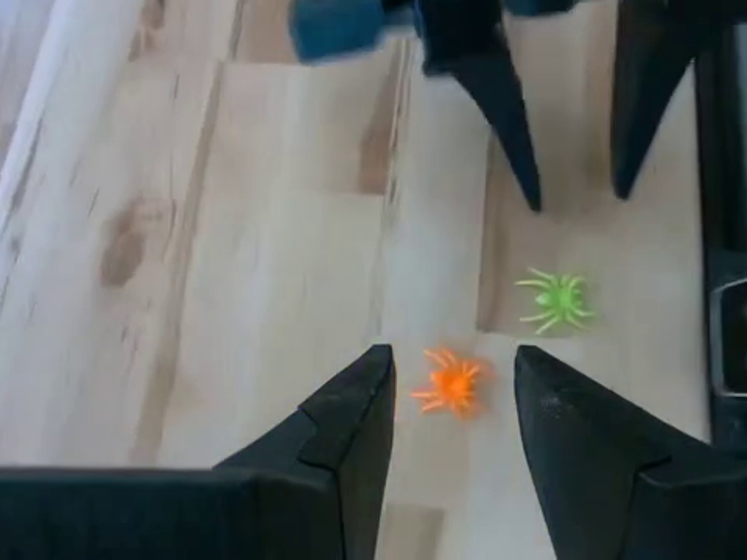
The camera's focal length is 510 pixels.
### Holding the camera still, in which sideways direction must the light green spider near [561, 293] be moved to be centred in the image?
left

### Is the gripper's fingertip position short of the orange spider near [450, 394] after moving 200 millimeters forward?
no

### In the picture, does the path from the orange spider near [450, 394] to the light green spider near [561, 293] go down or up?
up

